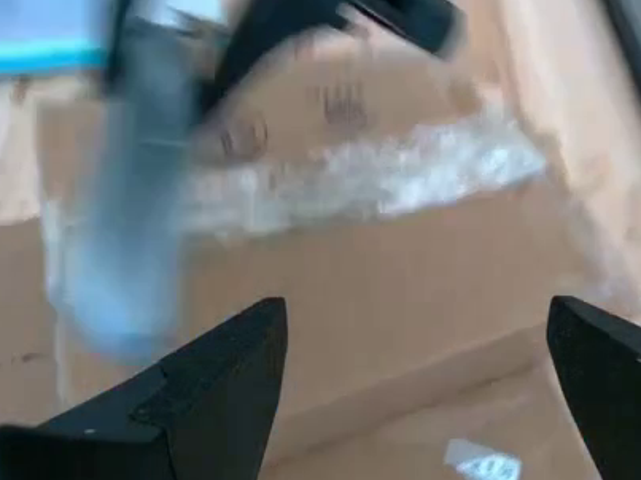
the surface at <345, 472> or the surface at <239, 409> nearer to camera
The surface at <239, 409>.
Range to the surface at <460, 301>?
0.255 metres.
I'd like the distance from the camera to the surface at <527, 159>.
0.307 metres.
Which is the more faraway one, the surface at <223, 89> or the surface at <552, 453>?
The surface at <552, 453>.
i need the depth for the surface at <617, 453>
0.080 metres.
What is the true 3D distance from the surface at <527, 159> to the surface at <345, 472>?
0.215 metres.
From the surface at <460, 301>, how far is the surface at <239, 409>?
0.193 metres.
